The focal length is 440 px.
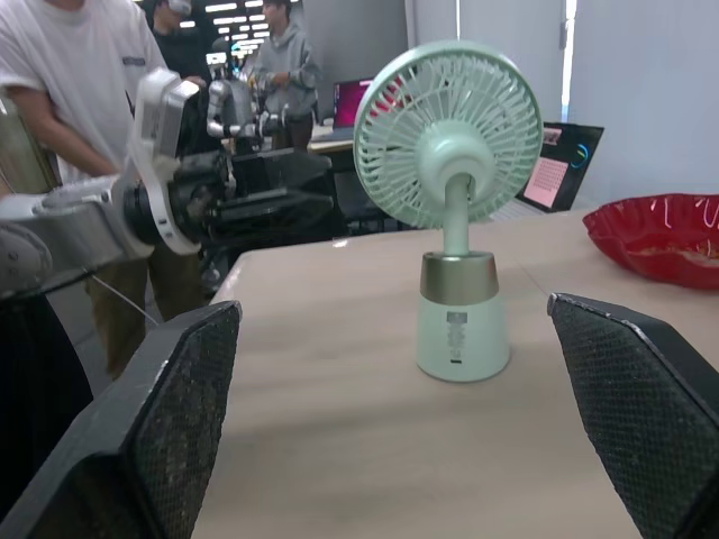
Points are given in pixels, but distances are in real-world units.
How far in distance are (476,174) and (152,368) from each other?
273 millimetres

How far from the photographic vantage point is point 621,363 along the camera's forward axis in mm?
75

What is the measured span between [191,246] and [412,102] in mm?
182

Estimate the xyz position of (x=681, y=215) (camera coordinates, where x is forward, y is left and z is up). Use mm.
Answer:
(538, -393, 66)

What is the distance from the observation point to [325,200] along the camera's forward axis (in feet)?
0.94

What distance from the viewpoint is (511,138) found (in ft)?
1.05

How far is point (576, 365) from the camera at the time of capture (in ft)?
0.30

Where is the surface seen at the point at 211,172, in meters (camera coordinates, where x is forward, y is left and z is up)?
(0.284, 0.097, 0.062)

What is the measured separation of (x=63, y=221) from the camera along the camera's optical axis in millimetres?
279

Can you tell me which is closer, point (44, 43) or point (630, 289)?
point (630, 289)

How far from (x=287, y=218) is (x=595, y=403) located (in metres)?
0.22

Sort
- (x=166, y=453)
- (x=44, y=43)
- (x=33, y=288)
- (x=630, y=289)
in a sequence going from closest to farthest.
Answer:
(x=166, y=453)
(x=33, y=288)
(x=630, y=289)
(x=44, y=43)

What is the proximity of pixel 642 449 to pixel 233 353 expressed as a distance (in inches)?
3.05

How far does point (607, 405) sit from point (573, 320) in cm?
1.8

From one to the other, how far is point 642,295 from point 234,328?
1.616 ft

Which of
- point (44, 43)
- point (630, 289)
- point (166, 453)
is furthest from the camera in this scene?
point (44, 43)

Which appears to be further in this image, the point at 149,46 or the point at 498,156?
the point at 149,46

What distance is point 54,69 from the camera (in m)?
0.93

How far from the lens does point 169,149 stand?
27.6cm

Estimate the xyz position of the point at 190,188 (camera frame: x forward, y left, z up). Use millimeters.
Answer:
(282, 110, 52)

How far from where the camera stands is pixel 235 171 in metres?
0.29

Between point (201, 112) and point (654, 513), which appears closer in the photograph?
point (654, 513)

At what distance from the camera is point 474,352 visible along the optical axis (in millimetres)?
345
